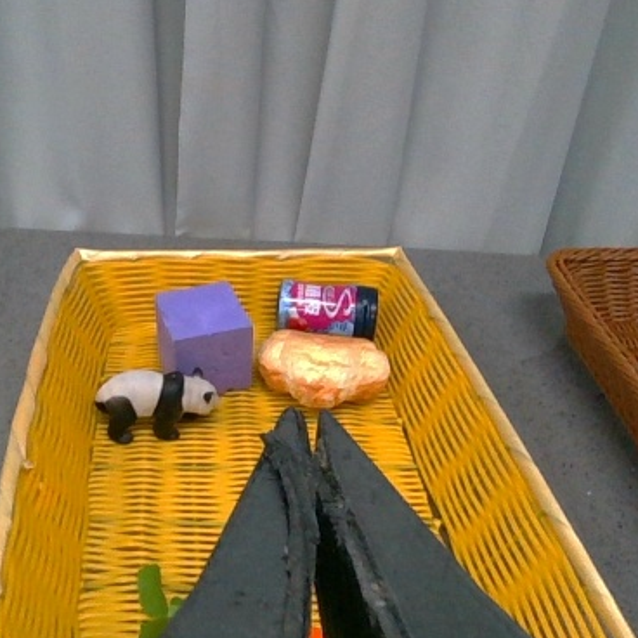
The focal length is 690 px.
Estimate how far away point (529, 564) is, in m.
0.354
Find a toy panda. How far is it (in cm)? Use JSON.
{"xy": [136, 394], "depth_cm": 45.4}
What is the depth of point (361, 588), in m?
0.070
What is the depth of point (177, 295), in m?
0.508
